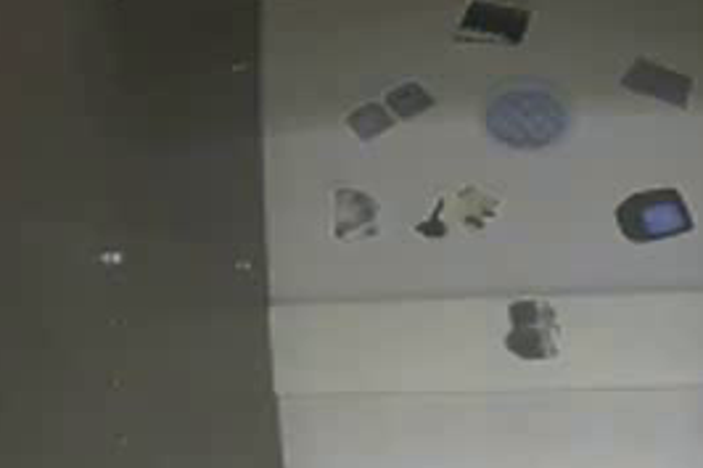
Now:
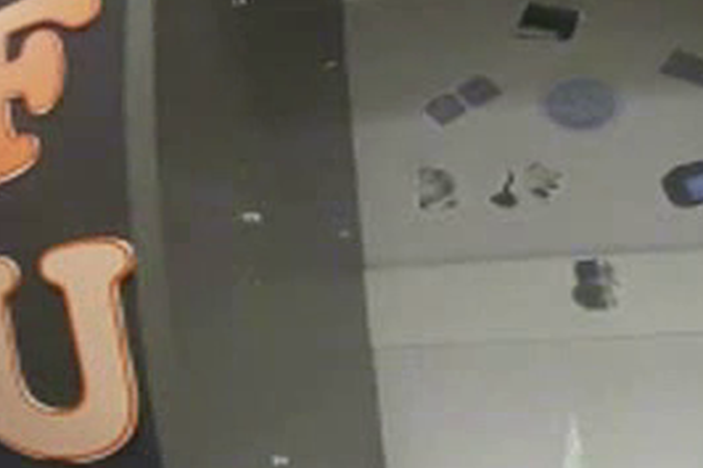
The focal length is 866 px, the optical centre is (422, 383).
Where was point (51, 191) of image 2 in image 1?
out of view
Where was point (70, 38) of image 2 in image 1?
out of view
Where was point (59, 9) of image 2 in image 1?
out of view
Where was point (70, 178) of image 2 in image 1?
out of view
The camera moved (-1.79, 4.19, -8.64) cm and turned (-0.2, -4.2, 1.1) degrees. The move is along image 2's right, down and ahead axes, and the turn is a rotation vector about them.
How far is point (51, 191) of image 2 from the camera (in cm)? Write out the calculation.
Same point in image 1: out of view, so can't triangulate
Depth by eye ~ 95.5 cm
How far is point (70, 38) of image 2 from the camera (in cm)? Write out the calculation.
Same point in image 1: out of view, so can't triangulate
Depth by eye ~ 94.1 cm
